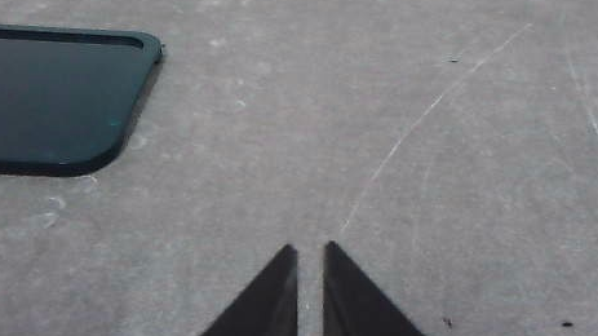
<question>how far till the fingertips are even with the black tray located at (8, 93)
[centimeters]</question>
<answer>24.3 cm</answer>
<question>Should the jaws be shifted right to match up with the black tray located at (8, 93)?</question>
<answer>no</answer>
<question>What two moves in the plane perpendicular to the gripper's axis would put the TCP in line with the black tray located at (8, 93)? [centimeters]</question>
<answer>left 18.7 cm, then down 4.3 cm</answer>
